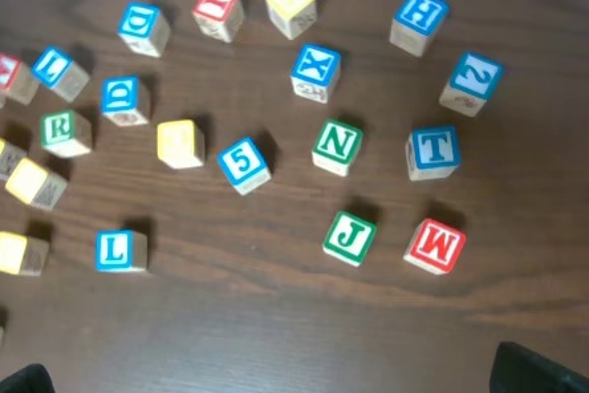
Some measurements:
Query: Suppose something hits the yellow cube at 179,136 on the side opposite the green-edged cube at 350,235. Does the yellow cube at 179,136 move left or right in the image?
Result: right
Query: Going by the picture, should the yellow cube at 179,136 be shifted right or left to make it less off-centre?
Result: right
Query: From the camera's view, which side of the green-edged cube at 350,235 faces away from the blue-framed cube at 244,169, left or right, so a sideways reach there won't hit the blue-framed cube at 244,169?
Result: right
